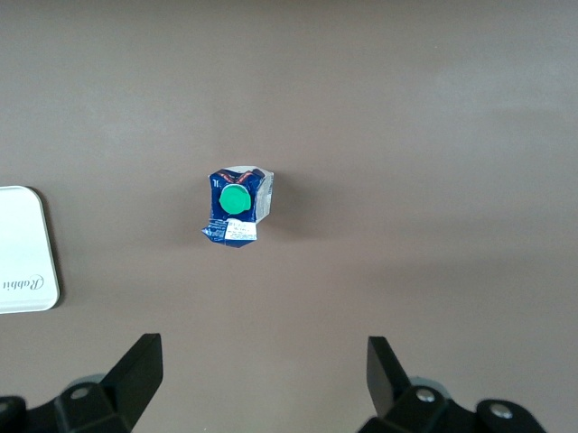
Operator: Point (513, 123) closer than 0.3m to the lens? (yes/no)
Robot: No
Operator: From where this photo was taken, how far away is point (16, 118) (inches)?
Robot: 22.0in
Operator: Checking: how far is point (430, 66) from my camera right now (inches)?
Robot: 21.1in
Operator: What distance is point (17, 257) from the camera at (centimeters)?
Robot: 59.4cm
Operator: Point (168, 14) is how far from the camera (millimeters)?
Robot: 527mm
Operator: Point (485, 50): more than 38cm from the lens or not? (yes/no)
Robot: Yes
